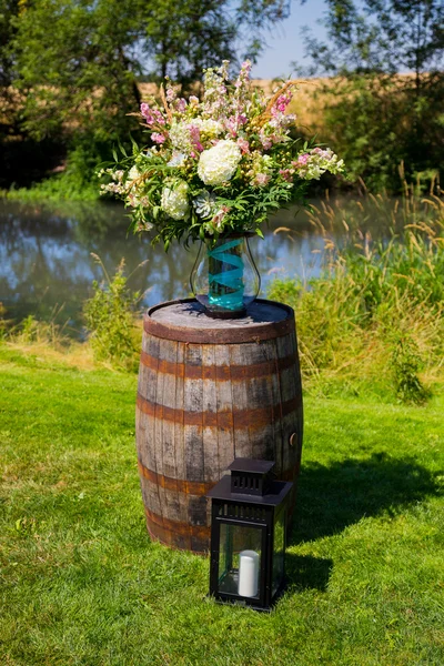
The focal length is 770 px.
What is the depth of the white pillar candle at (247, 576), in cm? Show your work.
Endpoints: (249, 549), (247, 597)
Real size ≈ 22.7 cm
Size in the image = sqrt((249 - 247)^2 + (597 - 549)^2) = 48 px
Depth = focal length * real size / size in the image = 770 * 22.7 / 48 = 364.1 cm
